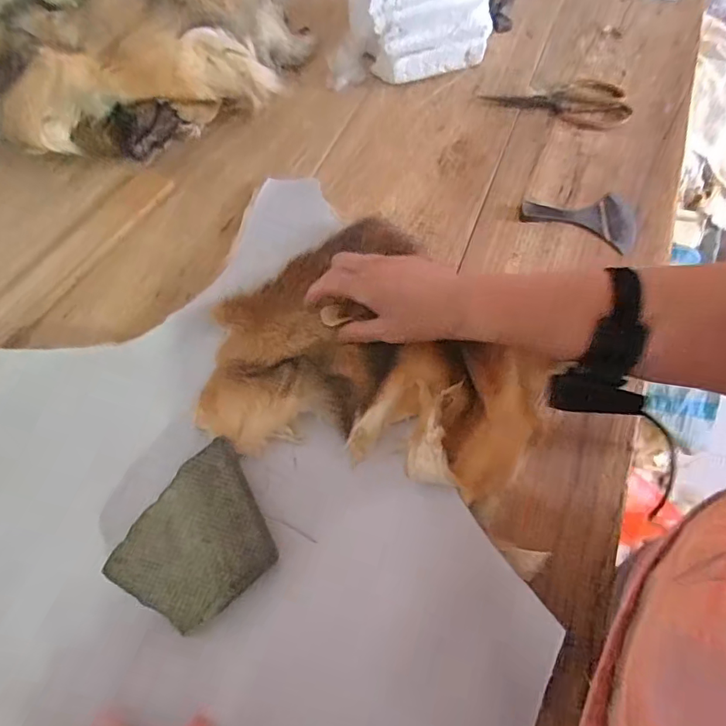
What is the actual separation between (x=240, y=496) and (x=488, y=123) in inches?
21.58

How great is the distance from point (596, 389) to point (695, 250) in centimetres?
101.3

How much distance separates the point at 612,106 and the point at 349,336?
0.49m

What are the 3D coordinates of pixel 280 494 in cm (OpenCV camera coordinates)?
(-7.2, 11.3, 40.4)

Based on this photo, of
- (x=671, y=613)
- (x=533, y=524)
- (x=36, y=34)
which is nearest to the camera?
(x=671, y=613)

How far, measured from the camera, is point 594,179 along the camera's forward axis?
57.2 centimetres

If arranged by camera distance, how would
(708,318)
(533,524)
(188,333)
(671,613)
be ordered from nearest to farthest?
(671,613) → (708,318) → (533,524) → (188,333)

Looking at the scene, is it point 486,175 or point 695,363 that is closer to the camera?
point 695,363

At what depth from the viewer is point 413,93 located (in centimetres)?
65.0

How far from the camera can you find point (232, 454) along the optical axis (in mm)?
402

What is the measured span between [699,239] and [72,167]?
1.30 meters

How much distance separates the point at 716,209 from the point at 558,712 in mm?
1267

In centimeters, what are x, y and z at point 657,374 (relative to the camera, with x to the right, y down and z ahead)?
(23.1, 0.9, 36.7)

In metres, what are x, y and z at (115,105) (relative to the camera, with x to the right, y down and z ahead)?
(-0.296, -0.307, 0.559)

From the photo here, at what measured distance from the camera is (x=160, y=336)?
1.531ft

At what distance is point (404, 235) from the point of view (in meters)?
0.51

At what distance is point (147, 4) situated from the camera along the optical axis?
1.805ft

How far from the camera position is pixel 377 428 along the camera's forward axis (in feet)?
1.36

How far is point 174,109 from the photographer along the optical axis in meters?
0.60

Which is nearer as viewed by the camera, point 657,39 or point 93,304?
point 93,304

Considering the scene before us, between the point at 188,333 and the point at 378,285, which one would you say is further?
the point at 188,333

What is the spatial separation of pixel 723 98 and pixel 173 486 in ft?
4.35

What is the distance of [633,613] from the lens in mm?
258
